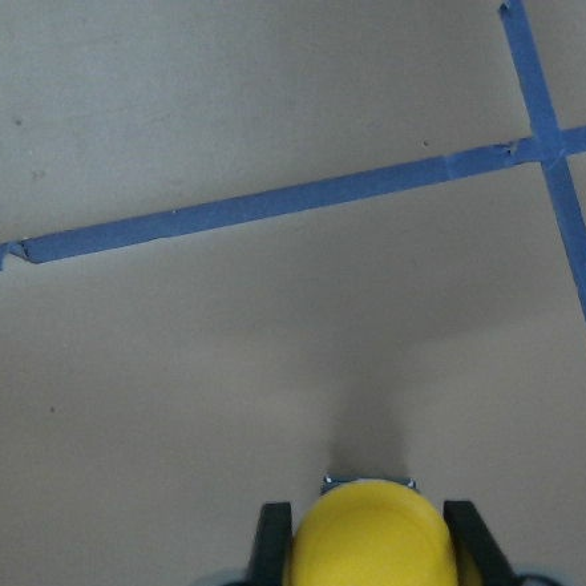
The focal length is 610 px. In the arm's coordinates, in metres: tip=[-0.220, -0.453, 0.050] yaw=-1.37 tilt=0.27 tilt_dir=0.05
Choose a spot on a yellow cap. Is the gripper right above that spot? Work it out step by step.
Yellow cap: at (374, 557)
Spot straight below the gripper: (368, 546)
Offset right in the picture ≈ -0.001 m
Offset up in the picture ≈ 0.002 m
Picture right, in the arm's axes = (cos(yaw), sin(yaw)) = (cos(-1.37), sin(-1.37)) = (0.199, -0.980)
Picture up, in the arm's axes = (-sin(yaw), cos(yaw)) = (0.980, 0.199)
Move = offset right × picture right + offset up × picture up = -0.001 × (0.199, -0.980) + 0.002 × (0.980, 0.199) = (0.002, 0.001) m
Goal = tip + move = (-0.220, -0.453) + (0.002, 0.001) = (-0.218, -0.452) m
Distance to move = √(0.002² + 0.001²) = 0.002 m
Lined up (within 0.02 m)? 0.002 < 0.02, so yes
